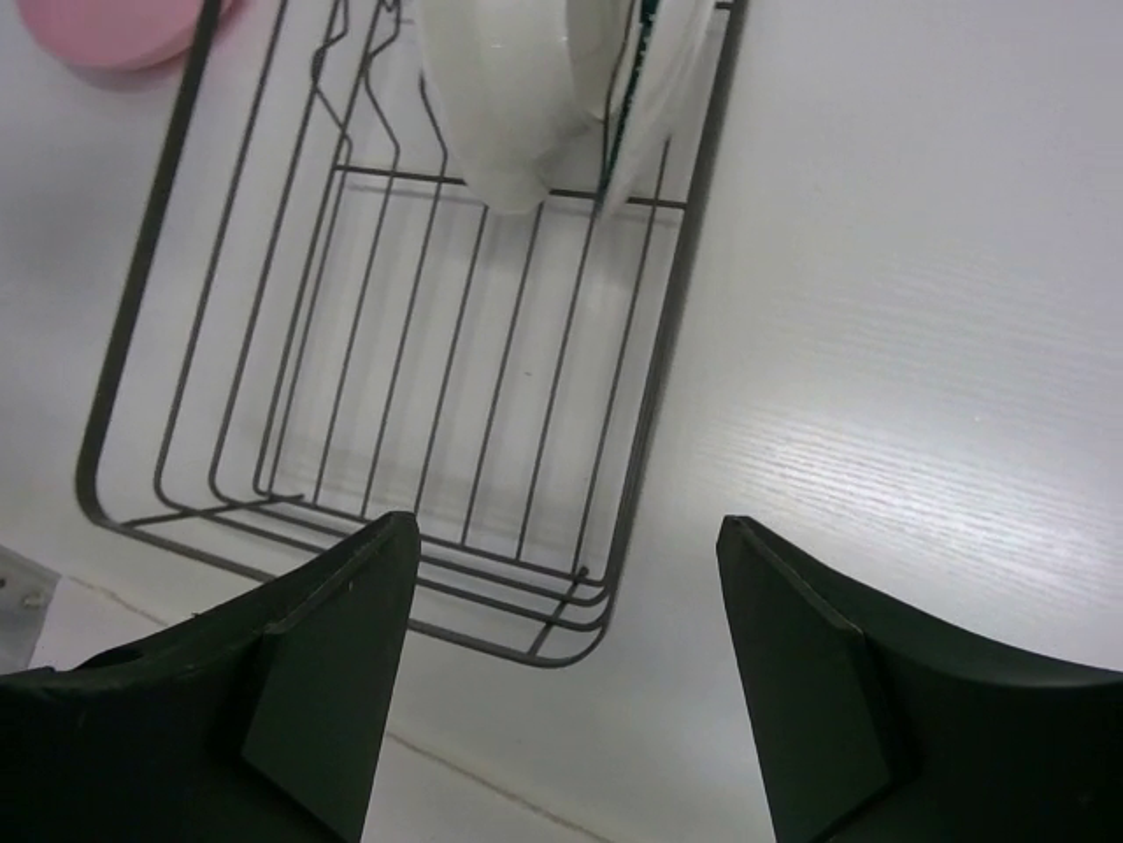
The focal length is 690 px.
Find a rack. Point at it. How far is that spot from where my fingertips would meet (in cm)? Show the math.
Where the fingertips would meet: at (561, 530), depth ~ 14.9 cm
Rack: at (348, 346), depth ~ 40.1 cm
Forward = object depth - fingertip depth = 40.1 - 14.9 = 25.2 cm
Right of the fingertips ~ -12.9 cm
Down from the fingertips ~ -7.0 cm
Total distance = sqrt(forward**2 + right**2 + down**2) = sqrt(25.2**2 + (-12.9)**2 + (-7.0)**2) = 29.2 cm
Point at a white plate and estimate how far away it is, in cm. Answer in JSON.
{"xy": [679, 27], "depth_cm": 23.6}
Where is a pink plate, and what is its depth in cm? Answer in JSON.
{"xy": [92, 34], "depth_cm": 47.8}
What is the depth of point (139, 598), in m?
0.422
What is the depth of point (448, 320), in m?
0.388
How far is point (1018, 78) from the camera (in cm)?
32.8
